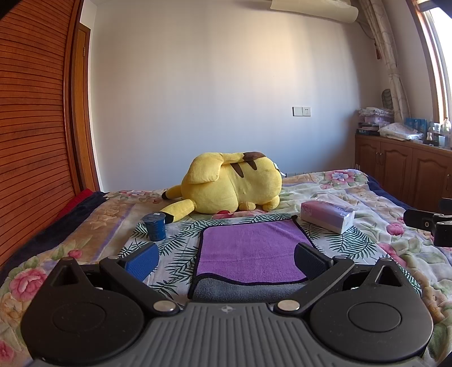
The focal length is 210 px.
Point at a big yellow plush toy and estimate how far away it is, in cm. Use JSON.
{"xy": [219, 181], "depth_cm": 75.1}
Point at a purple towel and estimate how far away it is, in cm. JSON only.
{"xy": [253, 254], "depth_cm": 47.8}
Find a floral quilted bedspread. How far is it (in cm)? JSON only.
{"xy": [110, 227], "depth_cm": 63.9}
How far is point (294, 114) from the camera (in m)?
1.684
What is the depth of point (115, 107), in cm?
157.8
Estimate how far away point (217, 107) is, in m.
1.648
